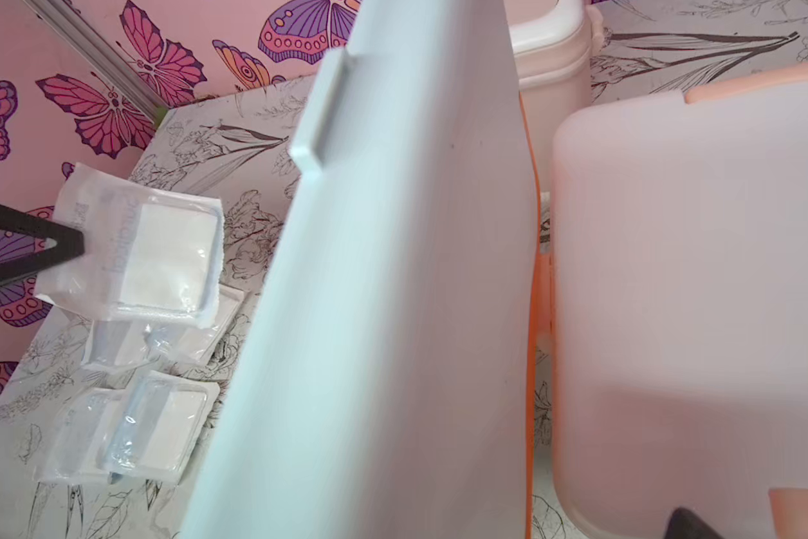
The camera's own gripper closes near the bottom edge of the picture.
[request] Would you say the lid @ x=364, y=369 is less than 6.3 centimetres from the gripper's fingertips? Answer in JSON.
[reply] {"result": true}
